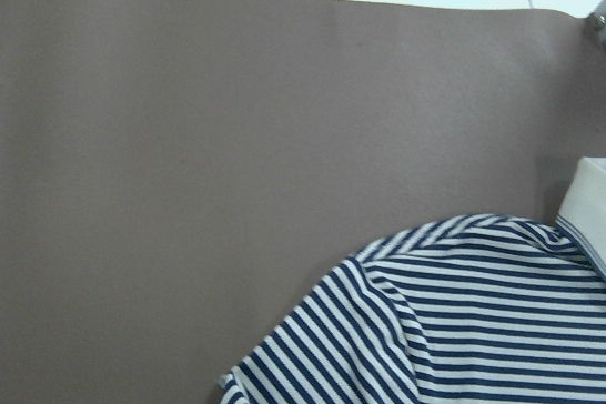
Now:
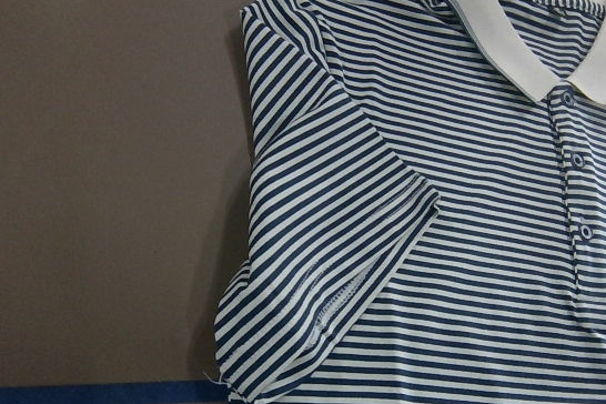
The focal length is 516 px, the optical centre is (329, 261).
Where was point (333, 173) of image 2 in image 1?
out of view
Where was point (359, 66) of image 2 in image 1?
[454, 349]
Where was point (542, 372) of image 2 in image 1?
out of view
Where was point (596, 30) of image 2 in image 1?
out of view
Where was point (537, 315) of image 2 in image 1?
out of view
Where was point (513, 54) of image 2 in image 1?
out of view
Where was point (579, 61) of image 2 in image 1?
out of view
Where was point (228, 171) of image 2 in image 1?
out of view
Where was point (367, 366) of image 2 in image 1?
out of view
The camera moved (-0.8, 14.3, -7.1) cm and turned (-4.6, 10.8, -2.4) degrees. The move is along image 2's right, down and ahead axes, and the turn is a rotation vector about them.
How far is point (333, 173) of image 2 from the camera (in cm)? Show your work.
Match in image 1: out of view, so can't triangulate
Depth by eye ≈ 28.4 cm
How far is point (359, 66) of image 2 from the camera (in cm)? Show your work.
Match in image 1: (454, 349)
Lens distortion: small
Without the rotation = (454, 349) rotated by (4.6, -10.8, 2.4) degrees = (351, 308)
Parallax in y = 308 − 66 = 242 px
Pixels from centre = 308 − 261 = 47 px
Depth = (focal length × move down − pixels from centre × move ahead) / parallax = (516 × 14.3 − 47 × (-7.1)) / 242 = (7378.8 − (-333.7)) / 242 = 7712.5 / 242 = 31.9 cm
